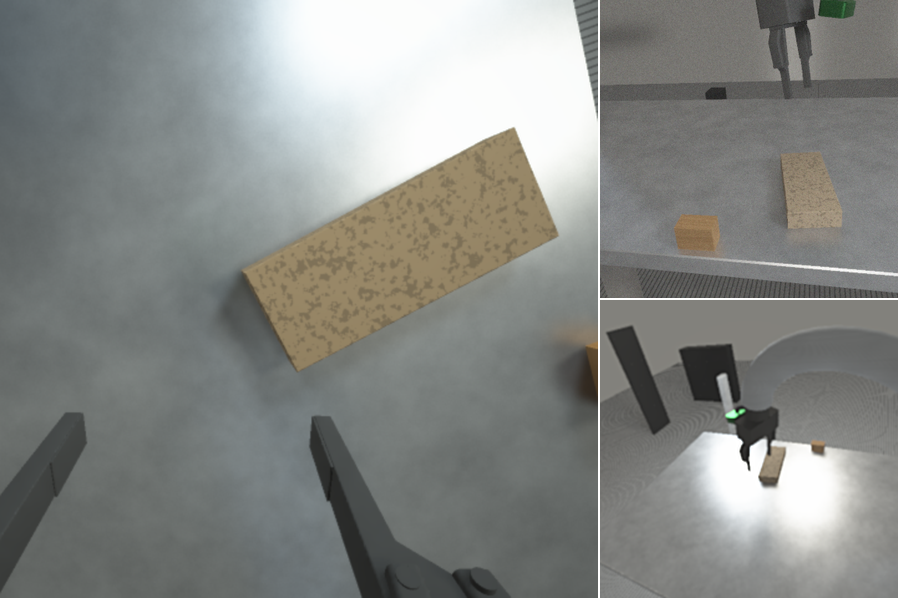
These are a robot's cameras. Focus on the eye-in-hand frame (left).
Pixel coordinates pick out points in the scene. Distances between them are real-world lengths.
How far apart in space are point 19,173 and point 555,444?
42.9 centimetres

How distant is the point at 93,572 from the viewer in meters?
0.252

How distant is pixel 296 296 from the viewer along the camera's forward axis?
0.234m

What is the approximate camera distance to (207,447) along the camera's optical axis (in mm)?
261

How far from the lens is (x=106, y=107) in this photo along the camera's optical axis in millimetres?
215

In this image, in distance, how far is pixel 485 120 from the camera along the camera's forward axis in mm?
277

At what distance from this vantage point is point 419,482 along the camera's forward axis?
0.996 feet

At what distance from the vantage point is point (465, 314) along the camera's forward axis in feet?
0.961

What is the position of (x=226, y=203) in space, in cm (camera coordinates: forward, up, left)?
(24.2, 6.4, 5.3)

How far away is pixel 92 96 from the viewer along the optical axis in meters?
0.212

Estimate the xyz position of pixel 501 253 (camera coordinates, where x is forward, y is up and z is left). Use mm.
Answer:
(261, 28, -117)

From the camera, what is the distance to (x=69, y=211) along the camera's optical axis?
21.6 cm

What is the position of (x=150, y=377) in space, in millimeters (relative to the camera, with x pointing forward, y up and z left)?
(244, -56, 109)
